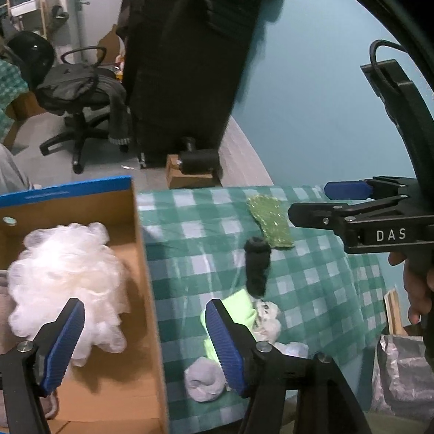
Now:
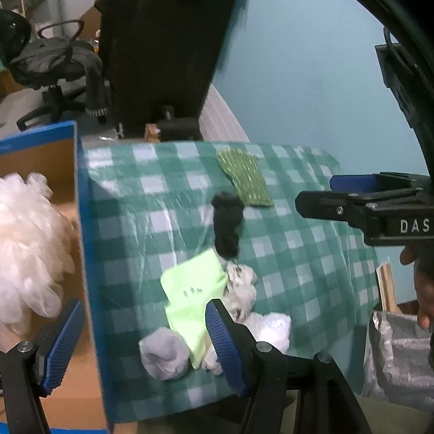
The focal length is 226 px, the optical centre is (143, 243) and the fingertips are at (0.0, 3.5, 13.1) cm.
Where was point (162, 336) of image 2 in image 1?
[203, 365]
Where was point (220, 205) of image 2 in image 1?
[253, 251]
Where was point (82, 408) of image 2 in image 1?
[140, 427]
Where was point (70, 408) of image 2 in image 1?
[129, 427]
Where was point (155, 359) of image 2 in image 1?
[197, 384]
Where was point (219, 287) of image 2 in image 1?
[249, 322]
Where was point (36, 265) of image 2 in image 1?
[107, 310]
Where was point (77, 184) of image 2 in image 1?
[140, 238]
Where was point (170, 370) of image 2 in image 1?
[211, 393]
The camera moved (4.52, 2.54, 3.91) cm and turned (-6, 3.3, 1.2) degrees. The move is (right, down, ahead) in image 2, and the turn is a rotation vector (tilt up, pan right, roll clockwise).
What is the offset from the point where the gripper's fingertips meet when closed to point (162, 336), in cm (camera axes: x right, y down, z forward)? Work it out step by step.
In image 1: (203, 365)
Lens distortion: too large to triangulate
Estimated depth ~ 22.2 cm
Right of the camera ~ 2.0 cm
Down from the camera ~ 9.8 cm
From the fingertips = (right, down, depth) - fingertips = (2.0, 9.8, 22.2) - (0.0, 3.5, 13.1) = (2.0, 6.3, 9.1) cm
Would the fingertips close on that exact spot? no
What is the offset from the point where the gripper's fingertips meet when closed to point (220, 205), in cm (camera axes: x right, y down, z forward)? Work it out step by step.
In image 1: (253, 251)
Lens distortion: too large to triangulate
Estimated depth ~ 28.2 cm
Right of the camera ~ 10.2 cm
Down from the camera ~ -5.0 cm
From the fingertips = (right, down, depth) - fingertips = (10.2, -5.0, 28.2) - (0.0, 3.5, 13.1) = (10.2, -8.5, 15.1) cm
Would the fingertips close on that exact spot? no
